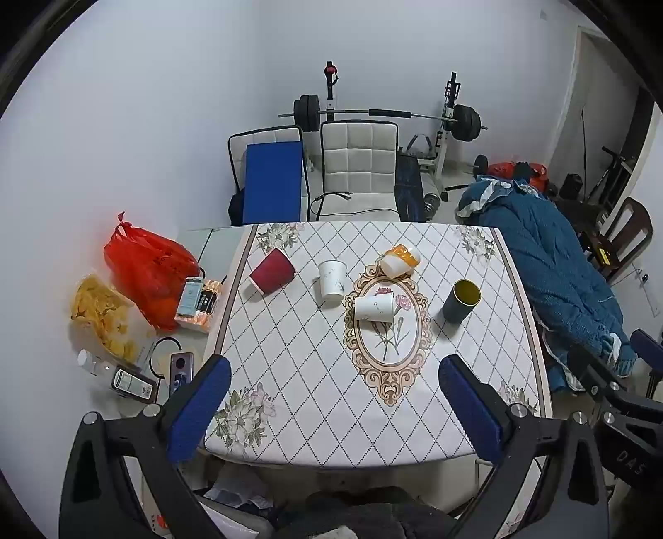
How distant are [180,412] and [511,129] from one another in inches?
119.90

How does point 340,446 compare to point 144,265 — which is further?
point 144,265

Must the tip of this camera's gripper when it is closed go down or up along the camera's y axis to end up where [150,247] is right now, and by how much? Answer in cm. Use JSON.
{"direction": "up", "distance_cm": 12.7}

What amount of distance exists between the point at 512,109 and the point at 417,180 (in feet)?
4.726

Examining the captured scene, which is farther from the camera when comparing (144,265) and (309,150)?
(309,150)

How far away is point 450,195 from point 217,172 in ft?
6.447

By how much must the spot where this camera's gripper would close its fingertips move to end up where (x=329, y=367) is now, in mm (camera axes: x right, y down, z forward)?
(-8, 159, 429)

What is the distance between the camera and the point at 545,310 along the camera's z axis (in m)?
1.008

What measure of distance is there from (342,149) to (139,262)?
1.115 m

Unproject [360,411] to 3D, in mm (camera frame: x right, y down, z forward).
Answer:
(59, 279, 496)

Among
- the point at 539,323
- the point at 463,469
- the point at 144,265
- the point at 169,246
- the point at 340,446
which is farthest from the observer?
the point at 539,323

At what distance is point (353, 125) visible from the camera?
1.138 m

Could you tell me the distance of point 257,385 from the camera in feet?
1.762

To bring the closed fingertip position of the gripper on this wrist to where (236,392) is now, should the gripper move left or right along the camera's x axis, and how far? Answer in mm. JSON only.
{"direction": "left", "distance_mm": 225}

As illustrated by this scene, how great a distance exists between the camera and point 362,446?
450 millimetres

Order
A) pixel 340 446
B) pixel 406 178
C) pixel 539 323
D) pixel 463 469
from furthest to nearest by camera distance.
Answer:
1. pixel 406 178
2. pixel 539 323
3. pixel 463 469
4. pixel 340 446

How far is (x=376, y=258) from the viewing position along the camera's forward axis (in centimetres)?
73.5

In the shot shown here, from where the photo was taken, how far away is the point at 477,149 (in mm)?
2116

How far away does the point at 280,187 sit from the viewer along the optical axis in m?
1.209

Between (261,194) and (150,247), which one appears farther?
(261,194)

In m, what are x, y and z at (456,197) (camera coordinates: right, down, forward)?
(1.153, -0.787, 2.090)

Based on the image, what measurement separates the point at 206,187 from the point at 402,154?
186.3cm

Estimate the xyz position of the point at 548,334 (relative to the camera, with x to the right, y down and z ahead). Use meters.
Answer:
(1.167, 0.286, 0.993)

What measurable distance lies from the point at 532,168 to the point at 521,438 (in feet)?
9.463

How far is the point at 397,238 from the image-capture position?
779mm

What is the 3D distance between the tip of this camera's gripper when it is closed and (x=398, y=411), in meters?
0.459

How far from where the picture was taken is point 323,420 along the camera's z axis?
1.605ft
